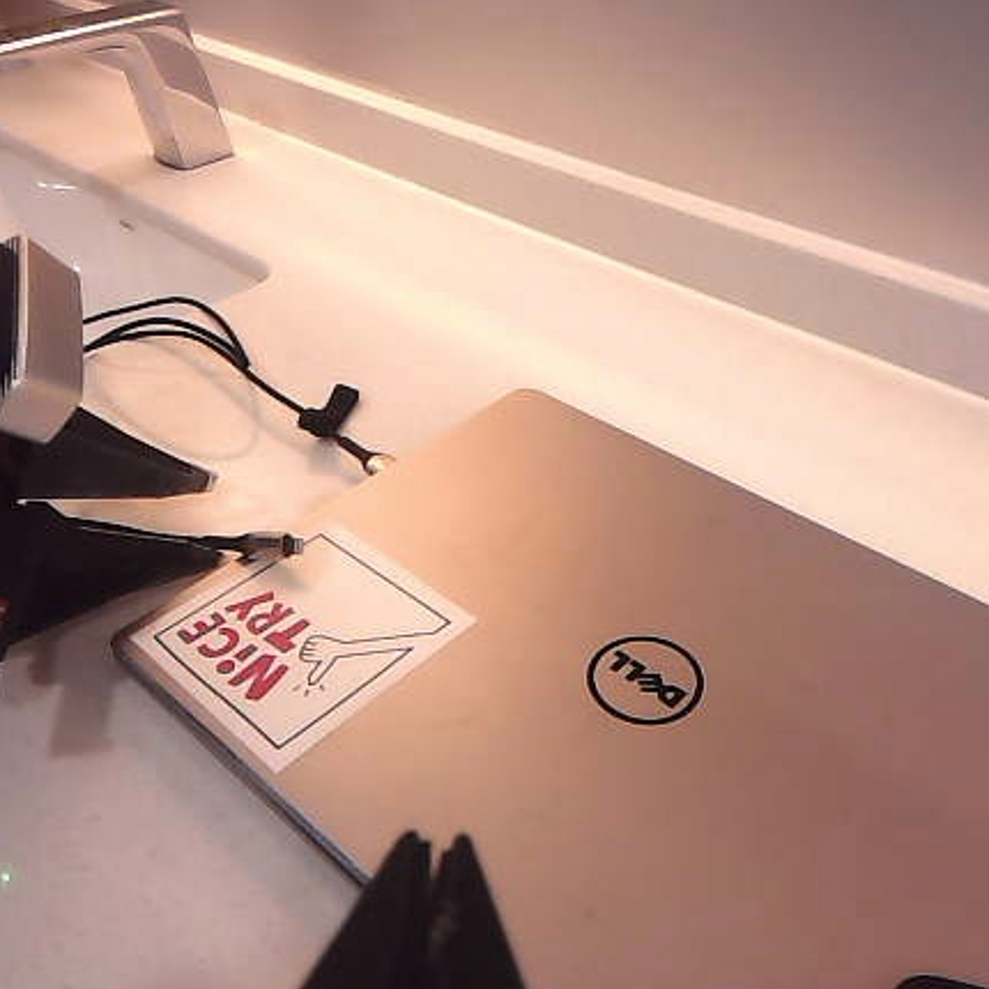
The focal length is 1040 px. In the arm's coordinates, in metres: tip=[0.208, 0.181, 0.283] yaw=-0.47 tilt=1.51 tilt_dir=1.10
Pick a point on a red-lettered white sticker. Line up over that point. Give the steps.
Red-lettered white sticker: at (297, 638)
Where the gripper would land: below the picture
Error right in the picture: about -0.080 m
Error up in the picture: about 0.219 m
Picture right, in the arm's axes = (cos(yaw), sin(yaw)) = (cos(-0.47), sin(-0.47)) = (0.892, -0.453)
Picture up, in the arm's axes = (-sin(yaw), cos(yaw)) = (0.453, 0.892)
Move = error right * picture right + error up * picture up = -0.080 * (0.892, -0.453) + 0.219 * (0.453, 0.892) = (0.028, 0.232) m
Goal = tip + move = (0.208, 0.181) + (0.028, 0.232) = (0.236, 0.413) m
Length of the move = sqrt(0.028^2 + 0.232^2) = 0.234 m
Lined up before moving (within 0.02 m)? 0.234 >= 0.02, so no
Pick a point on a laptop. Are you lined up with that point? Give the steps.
Laptop: at (762, 776)
Where the gripper would land: below the picture
Error right in the picture: about 0.081 m
Error up in the picture: about 0.161 m
Picture right, in the arm's axes = (cos(yaw), sin(yaw)) = (cos(-0.47), sin(-0.47)) = (0.892, -0.453)
Picture up, in the arm's axes = (-sin(yaw), cos(yaw)) = (0.453, 0.892)
Move = error right * picture right + error up * picture up = 0.081 * (0.892, -0.453) + 0.161 * (0.453, 0.892) = (0.145, 0.107) m
Goal = tip + move = (0.208, 0.181) + (0.145, 0.107) = (0.353, 0.288) m
Length of the move = sqrt(0.145^2 + 0.107^2) = 0.180 m
Lined up (within 0.02 m)? 0.180 >= 0.02, so no
